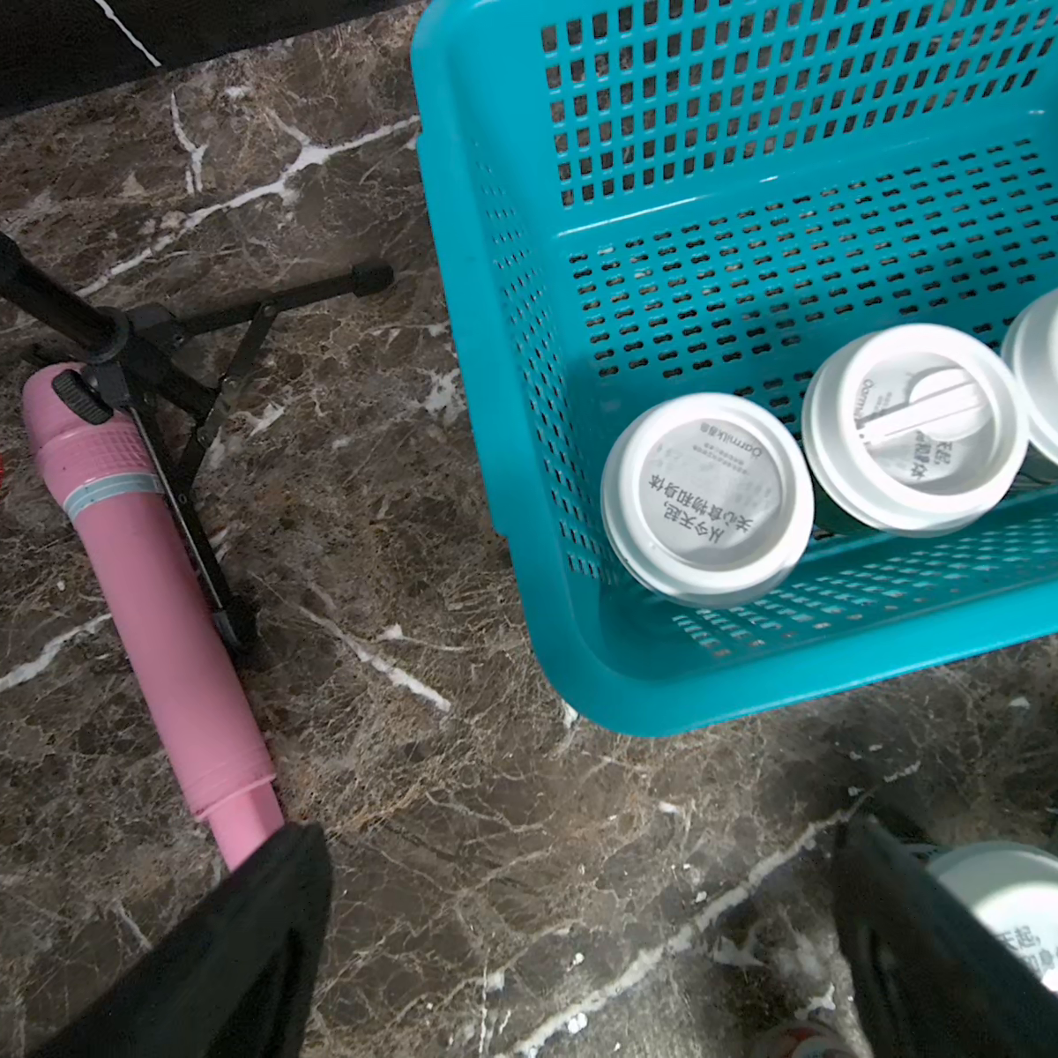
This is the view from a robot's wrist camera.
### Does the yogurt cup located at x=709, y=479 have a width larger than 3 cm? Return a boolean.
true

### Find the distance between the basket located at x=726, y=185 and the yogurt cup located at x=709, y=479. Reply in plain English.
My estimate is 18.6 cm.

